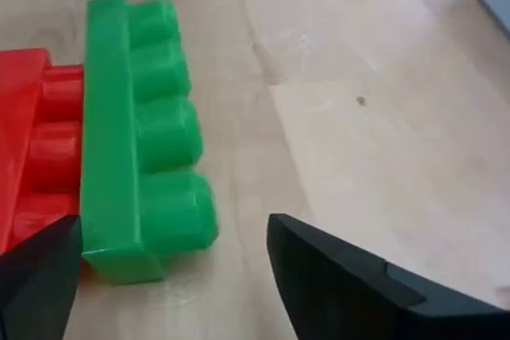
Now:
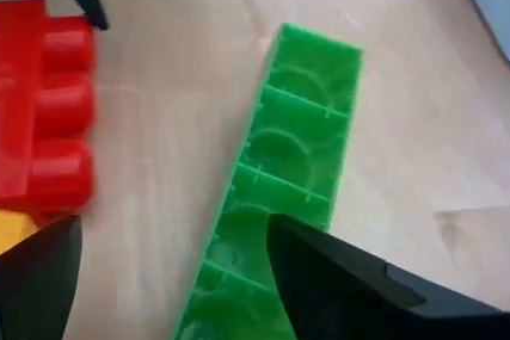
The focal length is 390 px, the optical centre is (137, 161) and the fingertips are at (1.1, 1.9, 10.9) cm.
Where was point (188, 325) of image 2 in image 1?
out of view
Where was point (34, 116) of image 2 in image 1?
[22, 170]
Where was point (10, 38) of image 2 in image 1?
[6, 88]
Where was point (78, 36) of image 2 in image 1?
[76, 84]
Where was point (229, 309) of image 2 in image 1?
out of view
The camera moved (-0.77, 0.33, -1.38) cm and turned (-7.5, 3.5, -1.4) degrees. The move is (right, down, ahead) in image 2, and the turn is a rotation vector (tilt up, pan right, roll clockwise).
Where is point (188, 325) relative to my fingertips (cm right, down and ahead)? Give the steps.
Same point in image 1: out of view, so can't triangulate
Depth by eye ≈ 10.7 cm
Right of the camera = (x - centre x) × depth / focal length = (188 - 137) × 10.7 / 390 = 1.4 cm
Down from the camera = (y - centre y) × depth / focal length = (325 - 161) × 10.7 / 390 = 4.5 cm
Offset = (right, down, depth) - fingertips = (1.4, 4.5, 10.7) - (1.1, 1.9, 10.9) = (0.3, 2.6, -0.2) cm
Between the fingers? no
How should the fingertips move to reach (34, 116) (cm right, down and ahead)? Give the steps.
Same point in image 1: (22, 170)
Lens distortion: small
Corrected for the turn = (22, 170) rotated by (7.5, -3.5, 1.4) degrees = (-5, 115)
Disparity in x = -5 - 34 = -39 px
Pixels from centre = -5 - 137 = -142 px
Depth = (focal length × move right - pixels from centre × move ahead) / disparity = (390 × (-0.77) - (-142) × (-1.38)) / (-39) = (-300.3 - 195.96) / (-39) = -496.26 / (-39) = 12.7 cm
Right of the camera = (x - centre x) × depth / focal length = (34 - 137) × 12.7 / 390 = -3.4 cm
Down from the camera = (y - centre y) × depth / focal length = (116 - 161) × 12.7 / 390 = -1.5 cm
Offset = (right, down, depth) - fingertips = (-3.4, -1.5, 12.7) - (1.1, 1.9, 10.9) = (-4.5, -3.4, 1.8) cm
Between the fingers? no
